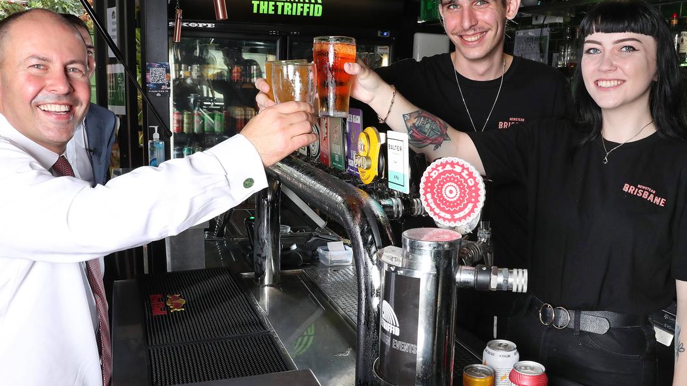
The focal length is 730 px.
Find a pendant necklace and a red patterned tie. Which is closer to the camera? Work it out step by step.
Pendant necklace: at (494, 100), depth ≈ 183.8 cm
Red patterned tie: at (94, 290), depth ≈ 145.7 cm
Comparison: 145.7 < 183.8
Closer: red patterned tie
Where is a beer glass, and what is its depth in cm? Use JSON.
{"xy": [333, 73], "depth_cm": 131.9}
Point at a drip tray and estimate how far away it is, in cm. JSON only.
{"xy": [191, 331], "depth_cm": 145.6}
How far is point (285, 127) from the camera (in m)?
1.187
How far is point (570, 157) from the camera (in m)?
1.580
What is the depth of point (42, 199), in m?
1.145
